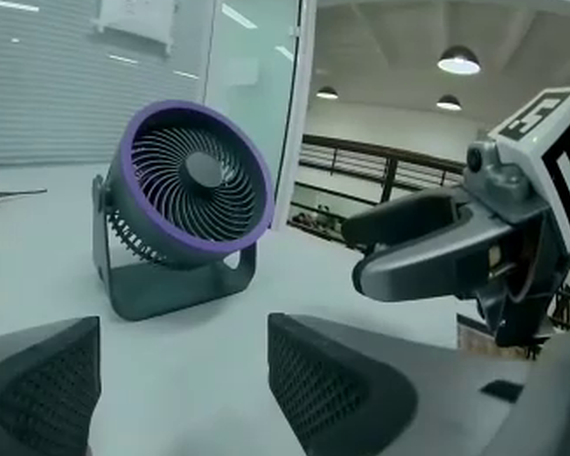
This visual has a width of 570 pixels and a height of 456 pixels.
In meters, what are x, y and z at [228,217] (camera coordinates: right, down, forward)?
(-0.049, -0.009, 0.230)

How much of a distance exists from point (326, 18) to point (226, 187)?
16.830 feet

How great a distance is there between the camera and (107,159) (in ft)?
2.62

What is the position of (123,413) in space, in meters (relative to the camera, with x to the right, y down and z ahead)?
(-0.090, 0.122, 0.130)

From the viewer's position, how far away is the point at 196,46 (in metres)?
0.98

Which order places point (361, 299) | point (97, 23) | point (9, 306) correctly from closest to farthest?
1. point (9, 306)
2. point (361, 299)
3. point (97, 23)

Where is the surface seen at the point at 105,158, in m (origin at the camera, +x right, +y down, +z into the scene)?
(-0.642, -0.253, 0.789)

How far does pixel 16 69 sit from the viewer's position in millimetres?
409

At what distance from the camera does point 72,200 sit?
1.335 feet

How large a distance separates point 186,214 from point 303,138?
2180 millimetres

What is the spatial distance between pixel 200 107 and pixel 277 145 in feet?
6.22

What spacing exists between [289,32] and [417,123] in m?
3.65

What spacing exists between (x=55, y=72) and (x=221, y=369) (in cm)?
93.0

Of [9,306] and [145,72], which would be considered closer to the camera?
[9,306]

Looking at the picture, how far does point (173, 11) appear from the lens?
80.4cm

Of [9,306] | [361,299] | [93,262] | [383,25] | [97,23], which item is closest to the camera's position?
[9,306]

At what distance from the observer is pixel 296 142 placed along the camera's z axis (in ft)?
6.85

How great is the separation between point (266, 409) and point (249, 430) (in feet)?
0.07

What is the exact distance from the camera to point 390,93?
448.9 cm

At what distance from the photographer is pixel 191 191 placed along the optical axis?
209 mm

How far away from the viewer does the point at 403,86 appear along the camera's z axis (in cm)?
436.2

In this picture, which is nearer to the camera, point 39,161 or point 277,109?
point 39,161

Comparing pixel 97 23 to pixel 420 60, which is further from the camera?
pixel 420 60
